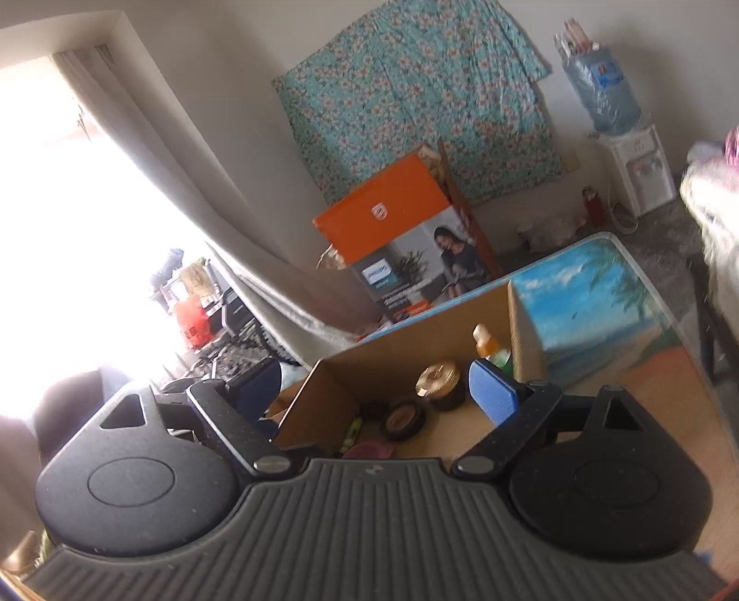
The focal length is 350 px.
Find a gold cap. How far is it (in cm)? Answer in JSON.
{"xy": [439, 378], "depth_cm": 42.8}
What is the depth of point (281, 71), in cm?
169.2
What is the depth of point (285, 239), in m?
1.602
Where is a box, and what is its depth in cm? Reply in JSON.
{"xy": [383, 368], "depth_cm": 49.7}
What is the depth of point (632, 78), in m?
1.077
